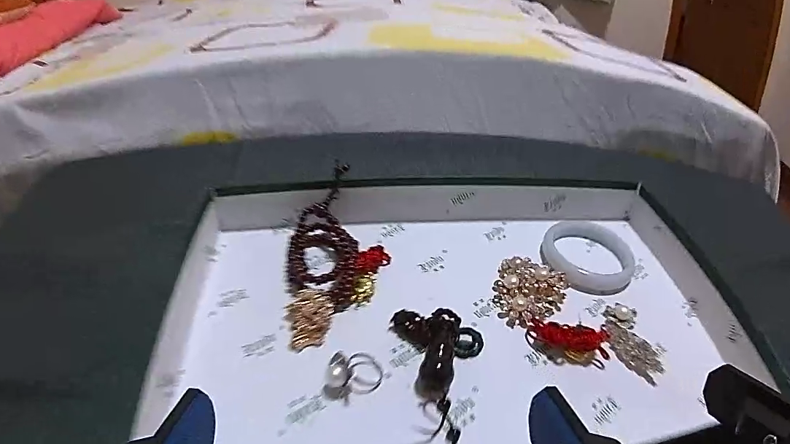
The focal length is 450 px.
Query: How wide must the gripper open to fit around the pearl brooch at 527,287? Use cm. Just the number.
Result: 4.2
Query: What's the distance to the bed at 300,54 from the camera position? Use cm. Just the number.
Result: 47.0
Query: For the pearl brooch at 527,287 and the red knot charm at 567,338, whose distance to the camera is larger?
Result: pearl brooch
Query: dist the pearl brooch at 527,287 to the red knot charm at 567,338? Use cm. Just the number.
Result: 4.7
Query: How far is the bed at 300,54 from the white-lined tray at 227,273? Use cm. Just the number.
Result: 32.0
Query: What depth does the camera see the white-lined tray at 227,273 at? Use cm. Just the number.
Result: 27.5
